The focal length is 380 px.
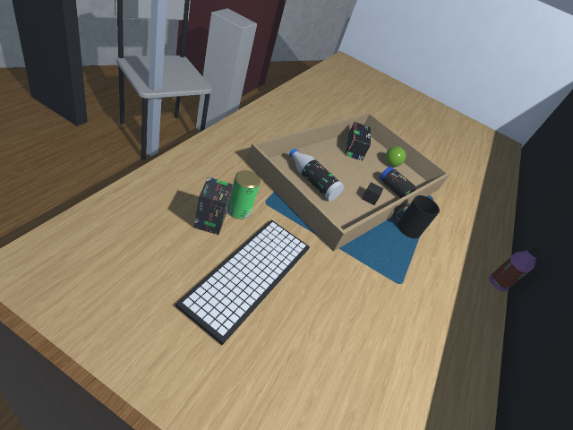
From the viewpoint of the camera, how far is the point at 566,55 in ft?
5.447

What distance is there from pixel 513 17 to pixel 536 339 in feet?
4.786

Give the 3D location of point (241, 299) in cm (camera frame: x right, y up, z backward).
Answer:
(-10.0, -18.7, -84.3)

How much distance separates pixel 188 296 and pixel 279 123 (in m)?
0.816

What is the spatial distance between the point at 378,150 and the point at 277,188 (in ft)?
1.790

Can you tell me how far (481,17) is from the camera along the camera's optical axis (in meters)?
1.734

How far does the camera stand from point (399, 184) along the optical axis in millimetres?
1270

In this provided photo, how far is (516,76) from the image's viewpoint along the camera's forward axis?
1.788 meters

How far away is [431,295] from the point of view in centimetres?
103.6

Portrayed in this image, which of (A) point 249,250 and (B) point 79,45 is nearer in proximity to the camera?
(A) point 249,250

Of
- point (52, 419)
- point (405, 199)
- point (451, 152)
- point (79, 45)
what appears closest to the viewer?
point (52, 419)

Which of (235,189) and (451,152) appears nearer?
(235,189)

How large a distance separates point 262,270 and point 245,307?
11.5 cm

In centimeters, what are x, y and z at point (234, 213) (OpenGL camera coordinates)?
(-13.9, 0.4, -101.7)

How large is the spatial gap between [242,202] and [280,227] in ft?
0.423

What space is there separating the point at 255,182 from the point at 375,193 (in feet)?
1.415

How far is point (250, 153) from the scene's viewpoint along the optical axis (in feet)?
3.859

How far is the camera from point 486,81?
1.856 meters

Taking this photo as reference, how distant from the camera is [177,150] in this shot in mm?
1153

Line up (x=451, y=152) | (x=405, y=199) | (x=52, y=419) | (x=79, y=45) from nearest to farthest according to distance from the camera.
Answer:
1. (x=52, y=419)
2. (x=405, y=199)
3. (x=451, y=152)
4. (x=79, y=45)

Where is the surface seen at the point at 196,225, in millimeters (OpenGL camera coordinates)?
(-225, -26, -957)

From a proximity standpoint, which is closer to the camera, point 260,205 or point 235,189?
point 235,189

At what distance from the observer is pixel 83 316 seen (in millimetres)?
740
